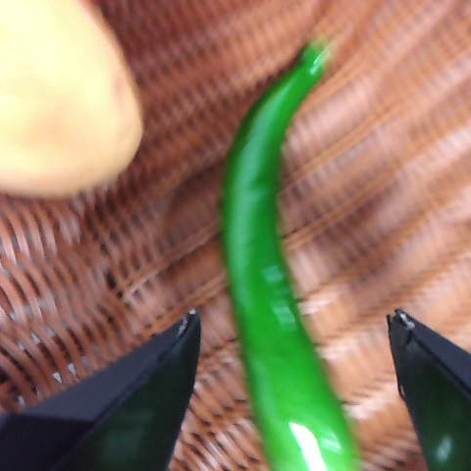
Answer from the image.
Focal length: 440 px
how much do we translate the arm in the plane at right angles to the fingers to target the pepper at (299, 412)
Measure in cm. right by 0.1 centimeters, down by 3.3 centimeters
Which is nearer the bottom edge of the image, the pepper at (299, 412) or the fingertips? the pepper at (299, 412)
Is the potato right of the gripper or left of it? left
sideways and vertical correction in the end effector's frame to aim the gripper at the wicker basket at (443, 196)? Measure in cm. right by 6.0 centimeters, up by 2.2 centimeters
